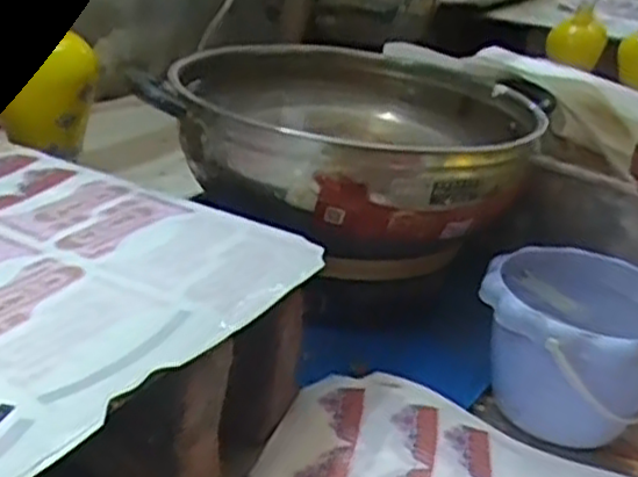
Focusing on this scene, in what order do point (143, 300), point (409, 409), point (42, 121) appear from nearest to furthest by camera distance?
point (143, 300), point (409, 409), point (42, 121)

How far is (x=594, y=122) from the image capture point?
0.835 metres

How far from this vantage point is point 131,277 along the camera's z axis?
503 mm

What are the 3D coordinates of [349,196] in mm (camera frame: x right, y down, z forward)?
(22, -31, 599)

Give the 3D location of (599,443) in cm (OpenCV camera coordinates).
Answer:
(21.5, 15.8, 61.5)

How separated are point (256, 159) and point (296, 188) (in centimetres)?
3.7

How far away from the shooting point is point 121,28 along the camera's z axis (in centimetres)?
124.1

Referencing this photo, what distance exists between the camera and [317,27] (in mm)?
1264

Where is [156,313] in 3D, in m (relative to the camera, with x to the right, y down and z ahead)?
(-0.094, 0.044, 0.469)

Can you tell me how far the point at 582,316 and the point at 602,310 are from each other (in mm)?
27

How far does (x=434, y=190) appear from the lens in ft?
2.011

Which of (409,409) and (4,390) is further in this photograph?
(409,409)

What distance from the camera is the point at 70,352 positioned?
425 millimetres

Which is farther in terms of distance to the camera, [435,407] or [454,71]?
[454,71]

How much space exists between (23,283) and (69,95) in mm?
319

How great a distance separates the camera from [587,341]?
21.83 inches

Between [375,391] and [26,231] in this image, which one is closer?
[26,231]

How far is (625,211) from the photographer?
0.813m

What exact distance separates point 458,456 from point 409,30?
2.875 ft

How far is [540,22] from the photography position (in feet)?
6.611

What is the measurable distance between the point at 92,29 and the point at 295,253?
845mm

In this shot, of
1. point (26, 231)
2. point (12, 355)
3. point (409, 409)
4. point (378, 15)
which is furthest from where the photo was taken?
point (378, 15)

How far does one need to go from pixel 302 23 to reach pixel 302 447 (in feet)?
2.729
